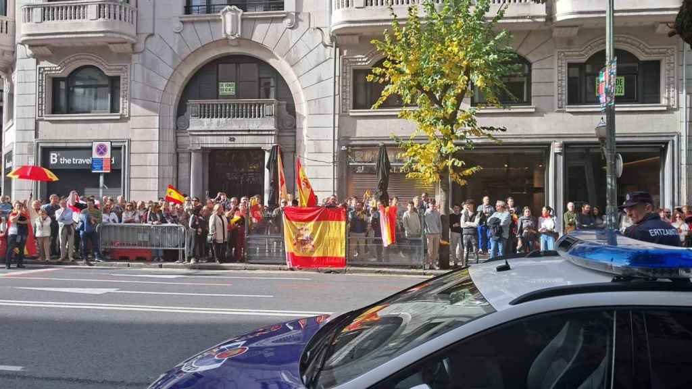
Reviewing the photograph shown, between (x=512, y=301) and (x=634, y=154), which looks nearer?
(x=512, y=301)

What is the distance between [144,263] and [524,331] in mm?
15300

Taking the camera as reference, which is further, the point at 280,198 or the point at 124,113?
the point at 124,113

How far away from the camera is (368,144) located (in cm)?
2181

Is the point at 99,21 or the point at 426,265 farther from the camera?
the point at 99,21

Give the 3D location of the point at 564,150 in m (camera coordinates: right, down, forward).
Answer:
(7.45, -1.51, 20.77)

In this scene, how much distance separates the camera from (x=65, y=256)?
16812 mm

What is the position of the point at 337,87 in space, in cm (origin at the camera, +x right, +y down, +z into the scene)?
(-31, -390, 2220)

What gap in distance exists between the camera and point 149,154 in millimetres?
23078

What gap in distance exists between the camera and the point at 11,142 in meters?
26.8

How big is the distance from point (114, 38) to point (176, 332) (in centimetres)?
1797

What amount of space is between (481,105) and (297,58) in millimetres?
8595

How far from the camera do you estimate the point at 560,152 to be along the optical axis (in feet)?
67.9

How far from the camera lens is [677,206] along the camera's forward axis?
19156 millimetres

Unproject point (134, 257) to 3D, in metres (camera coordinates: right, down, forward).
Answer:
(-5.87, 1.75, 16.89)

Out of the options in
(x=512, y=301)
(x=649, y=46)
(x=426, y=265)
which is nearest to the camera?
(x=512, y=301)

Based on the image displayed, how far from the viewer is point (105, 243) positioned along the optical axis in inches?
669

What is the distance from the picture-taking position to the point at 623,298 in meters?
2.29

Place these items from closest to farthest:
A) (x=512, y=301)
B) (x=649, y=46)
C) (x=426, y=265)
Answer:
1. (x=512, y=301)
2. (x=426, y=265)
3. (x=649, y=46)

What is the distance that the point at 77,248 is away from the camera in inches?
699

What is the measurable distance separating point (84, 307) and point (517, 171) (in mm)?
15829

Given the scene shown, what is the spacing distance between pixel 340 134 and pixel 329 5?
4769 mm

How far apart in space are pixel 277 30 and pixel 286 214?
965 cm
